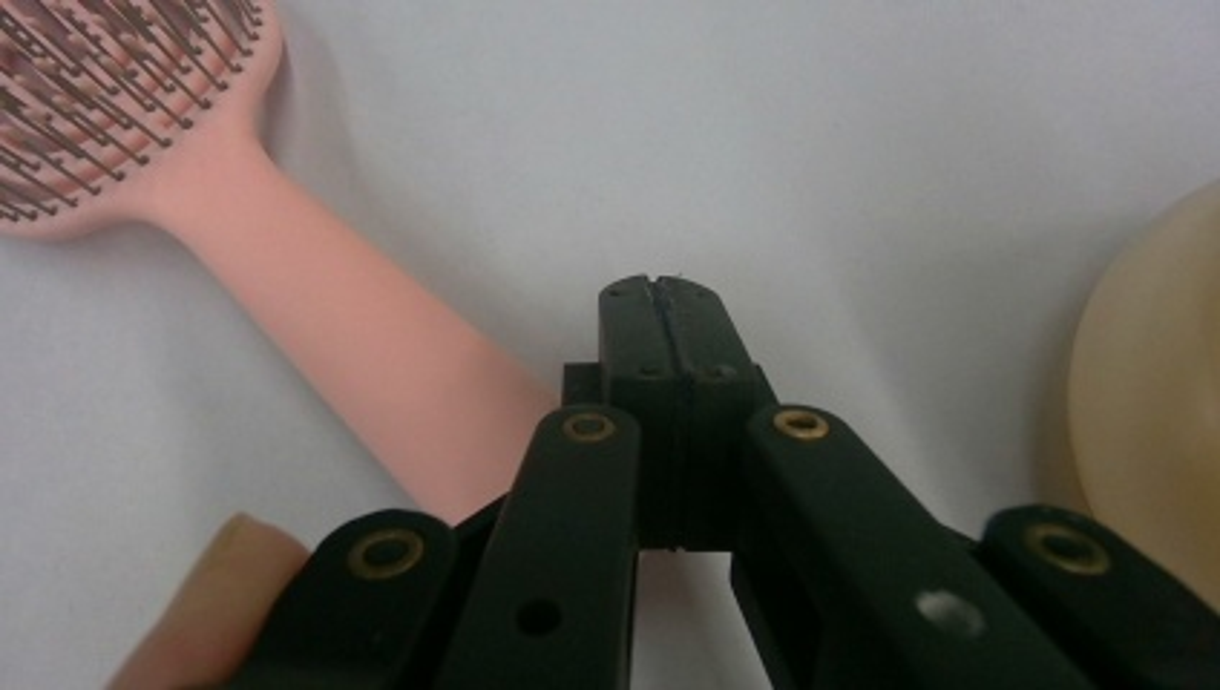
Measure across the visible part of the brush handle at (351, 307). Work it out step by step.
True size ≈ 2.5 cm
Opposite edges: (299, 367), (390, 263)
Apparent size = √((390 − 299)² + (367 − 263)²) = 138 px
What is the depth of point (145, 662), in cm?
4.7
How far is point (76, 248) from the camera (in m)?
0.13
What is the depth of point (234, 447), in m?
0.12
